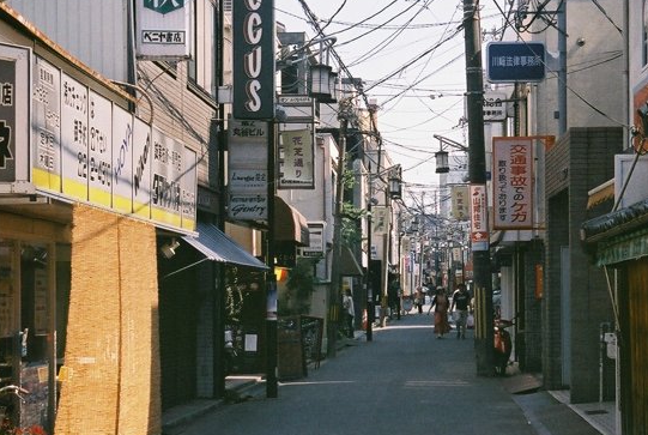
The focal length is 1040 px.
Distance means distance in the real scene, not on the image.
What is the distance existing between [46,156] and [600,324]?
12.7m

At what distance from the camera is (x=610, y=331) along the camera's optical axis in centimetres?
1801

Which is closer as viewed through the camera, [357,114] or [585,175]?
[585,175]

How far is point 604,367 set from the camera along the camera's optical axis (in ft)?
64.8

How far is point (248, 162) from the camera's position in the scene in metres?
23.5

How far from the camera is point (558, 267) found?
22754mm

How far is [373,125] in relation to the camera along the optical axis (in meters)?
75.6

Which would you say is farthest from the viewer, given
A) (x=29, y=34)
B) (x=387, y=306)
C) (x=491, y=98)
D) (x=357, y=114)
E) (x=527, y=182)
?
(x=387, y=306)

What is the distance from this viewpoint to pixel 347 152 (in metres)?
59.1

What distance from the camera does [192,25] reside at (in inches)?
824

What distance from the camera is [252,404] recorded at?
71.2ft

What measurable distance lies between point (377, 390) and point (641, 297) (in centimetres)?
1173

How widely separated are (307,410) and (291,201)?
24.7m

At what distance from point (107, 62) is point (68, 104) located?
5756mm

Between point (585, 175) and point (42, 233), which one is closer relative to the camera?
point (42, 233)

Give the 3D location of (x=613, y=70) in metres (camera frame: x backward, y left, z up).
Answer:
(-25.52, -7.09, 3.60)

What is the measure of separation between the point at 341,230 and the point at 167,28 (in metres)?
30.7

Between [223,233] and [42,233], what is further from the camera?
[223,233]

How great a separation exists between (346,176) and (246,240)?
26.3 m

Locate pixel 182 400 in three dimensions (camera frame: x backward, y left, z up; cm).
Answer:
(-2161, 294, -382)

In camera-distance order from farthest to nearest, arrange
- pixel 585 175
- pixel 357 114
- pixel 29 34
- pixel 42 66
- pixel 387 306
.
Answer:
1. pixel 387 306
2. pixel 357 114
3. pixel 585 175
4. pixel 29 34
5. pixel 42 66

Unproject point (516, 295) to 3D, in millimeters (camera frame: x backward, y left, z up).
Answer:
(-34154, -6375, -2571)

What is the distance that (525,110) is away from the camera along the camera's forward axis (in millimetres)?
35258
